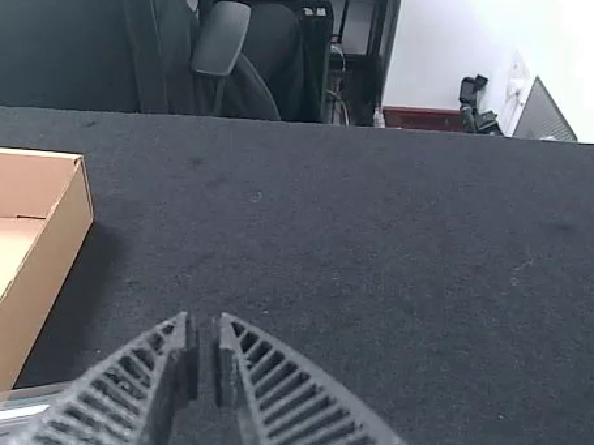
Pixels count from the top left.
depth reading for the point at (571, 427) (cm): 27.8
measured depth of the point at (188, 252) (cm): 34.7
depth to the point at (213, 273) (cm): 33.6
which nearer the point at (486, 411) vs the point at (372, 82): point at (486, 411)
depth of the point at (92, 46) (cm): 66.3
